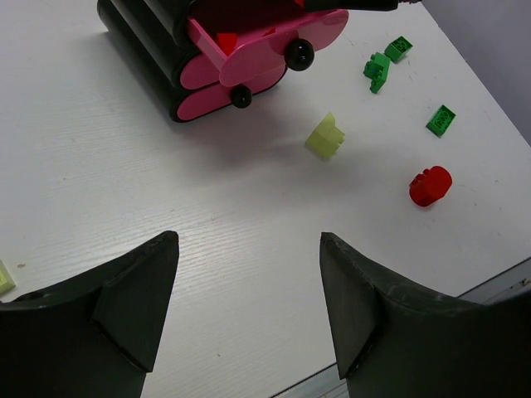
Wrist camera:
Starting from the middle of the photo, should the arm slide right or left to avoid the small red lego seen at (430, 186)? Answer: Left.
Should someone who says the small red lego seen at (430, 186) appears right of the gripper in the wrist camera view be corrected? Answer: No.
